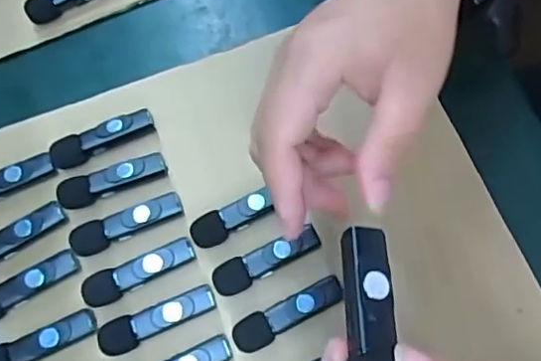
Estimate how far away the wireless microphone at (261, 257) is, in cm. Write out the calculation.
Edges: (214, 286), (318, 234)
Actual span across the view ≈ 6.6 cm
Span in pixels = √((318 - 214)² + (286 - 234)²) = 116 px
Focal length ≈ 590 px
Distance from the camera = focal length · actual span / span in pixels = 590 · 6.6 / 116 = 33.6 cm
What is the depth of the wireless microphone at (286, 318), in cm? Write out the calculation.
Edges: (234, 343), (339, 280)
Actual span across the view ≈ 6.8 cm
Span in pixels = √((339 - 234)² + (343 - 280)²) = 122 px
Distance from the camera = focal length · actual span / span in pixels = 590 · 6.8 / 122 = 32.9 cm
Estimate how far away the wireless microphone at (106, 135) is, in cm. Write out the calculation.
Edges: (50, 160), (152, 116)
Actual span across the view ≈ 7.0 cm
Span in pixels = √((152 - 50)² + (160 - 116)²) = 111 px
Distance from the camera = focal length · actual span / span in pixels = 590 · 7.0 / 111 = 37.2 cm
